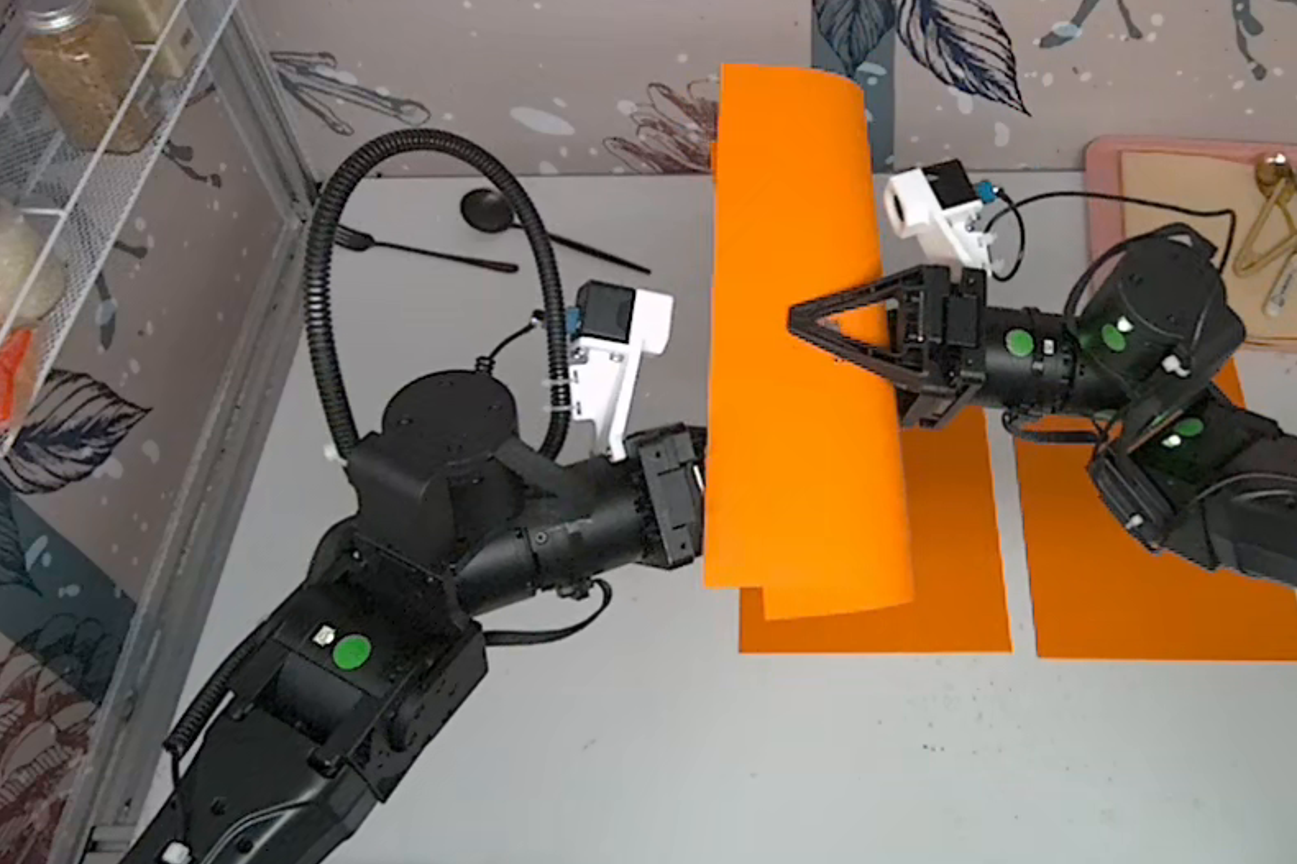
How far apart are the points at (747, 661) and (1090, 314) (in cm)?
45.0
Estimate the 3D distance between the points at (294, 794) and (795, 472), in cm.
26.0
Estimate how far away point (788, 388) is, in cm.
63.5
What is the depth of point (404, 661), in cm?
50.1
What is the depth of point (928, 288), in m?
0.63
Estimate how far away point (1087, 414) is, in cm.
65.7
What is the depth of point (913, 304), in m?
0.63
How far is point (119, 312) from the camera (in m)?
0.97
